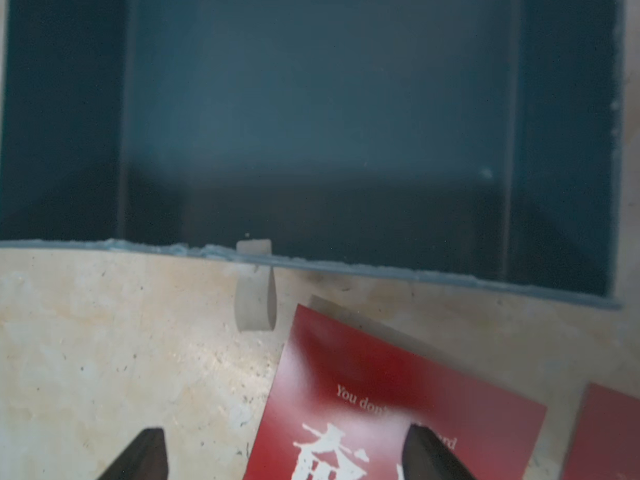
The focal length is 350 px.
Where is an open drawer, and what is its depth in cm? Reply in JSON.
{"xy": [308, 67], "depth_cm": 15.1}
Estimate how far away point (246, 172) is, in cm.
15.8
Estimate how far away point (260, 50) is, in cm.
15.7
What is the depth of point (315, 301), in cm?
15.1
